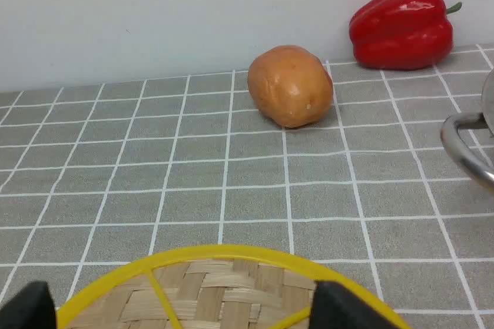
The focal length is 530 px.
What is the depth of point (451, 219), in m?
0.354
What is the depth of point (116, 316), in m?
0.287
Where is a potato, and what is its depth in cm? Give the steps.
Location: (290, 86)
Edge pixels: (255, 105), (326, 69)
Span in the image = sqrt((326 - 255)**2 + (105 - 69)**2) = 80 px
Real span ~ 6.7 cm
Depth = focal length * real span / span in the image = 530 * 6.7 / 80 = 44.4 cm
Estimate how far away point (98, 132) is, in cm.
53.1
